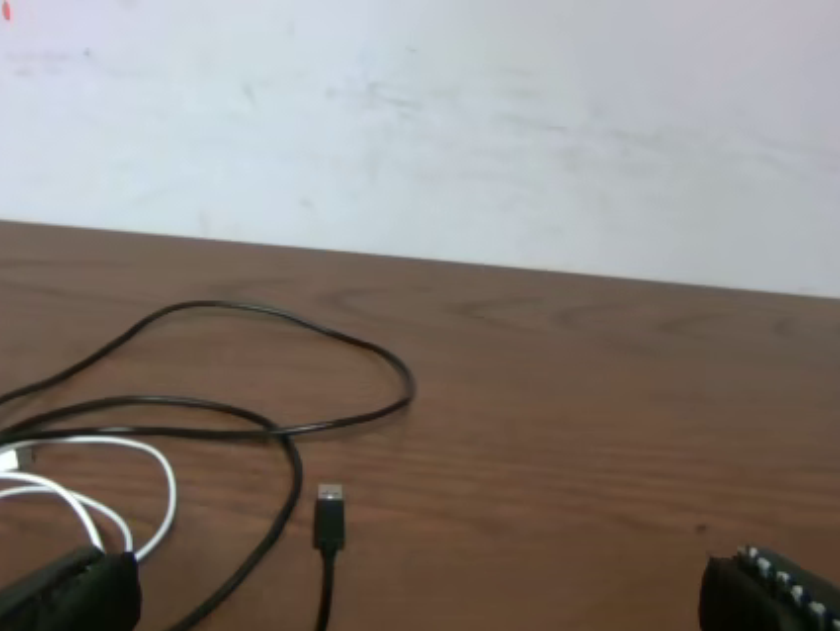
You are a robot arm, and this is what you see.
Tell me how much farther the gripper must advance to line up with the black usb plug. (in centimeters)
Answer:
19.0 centimetres
Does reaching the black usb plug mean moving the hand left or right?
Answer:
left
